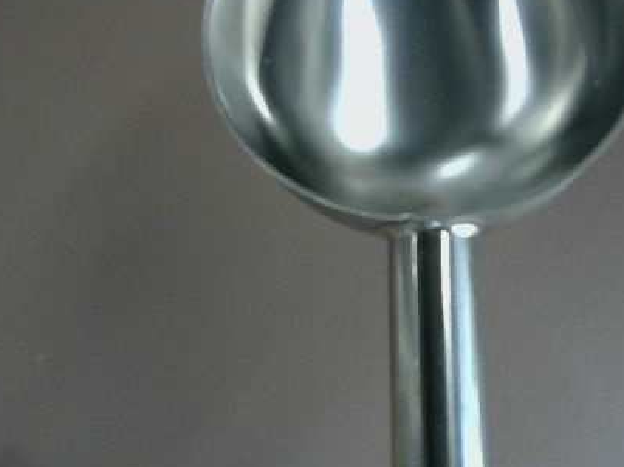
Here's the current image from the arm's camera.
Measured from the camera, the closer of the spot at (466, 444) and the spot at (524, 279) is the spot at (466, 444).
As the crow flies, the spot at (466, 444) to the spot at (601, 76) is 8.5 cm.
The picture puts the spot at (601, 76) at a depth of 14.4 cm.
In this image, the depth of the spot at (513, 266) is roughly 34.4 cm.
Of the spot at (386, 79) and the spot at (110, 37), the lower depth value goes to the spot at (386, 79).
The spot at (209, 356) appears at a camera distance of 34.7 cm.
